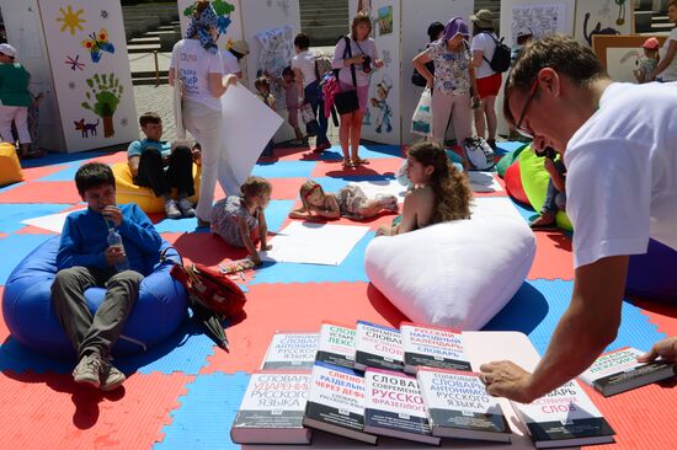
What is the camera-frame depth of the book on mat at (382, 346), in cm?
195.7
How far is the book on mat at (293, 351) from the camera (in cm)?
202.1
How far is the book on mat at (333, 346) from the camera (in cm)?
196.8
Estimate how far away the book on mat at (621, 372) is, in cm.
173.6
